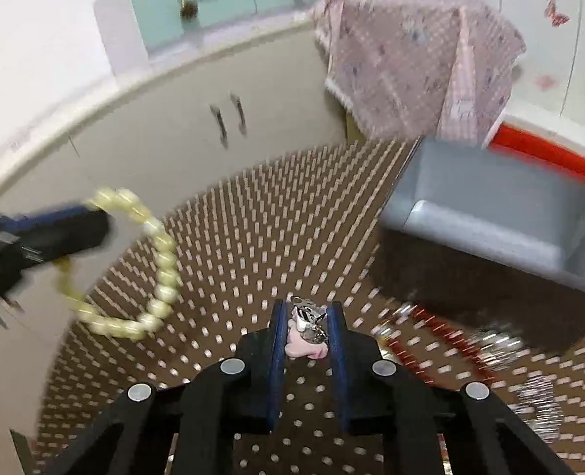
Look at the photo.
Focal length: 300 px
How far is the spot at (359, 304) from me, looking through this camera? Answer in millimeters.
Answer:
184 mm
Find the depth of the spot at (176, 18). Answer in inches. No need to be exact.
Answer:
23 in
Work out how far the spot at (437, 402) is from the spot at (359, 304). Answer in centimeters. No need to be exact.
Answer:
12 cm
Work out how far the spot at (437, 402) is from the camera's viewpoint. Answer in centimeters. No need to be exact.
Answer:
7 cm
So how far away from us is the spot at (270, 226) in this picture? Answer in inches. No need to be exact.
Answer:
10 in
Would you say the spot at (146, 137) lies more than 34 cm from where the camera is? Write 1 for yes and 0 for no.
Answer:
1
